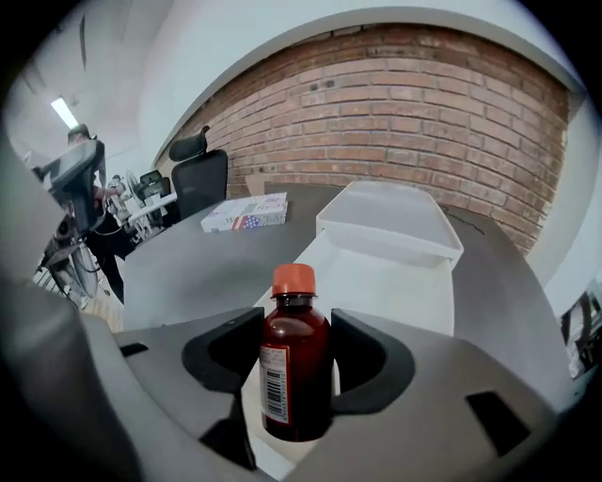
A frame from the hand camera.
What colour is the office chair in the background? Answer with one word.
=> Black
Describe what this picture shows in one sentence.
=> A gripper holds a dark reddish-brown bottle with an orange-red cap over a grey table with white boxes on it, in a room with a brick wall.
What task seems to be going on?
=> Picking up or placing a bottle
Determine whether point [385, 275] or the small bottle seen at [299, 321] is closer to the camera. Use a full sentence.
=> Of point [385, 275] and the small bottle seen at [299, 321], the one in front from the camera's view is the small bottle seen at [299, 321].
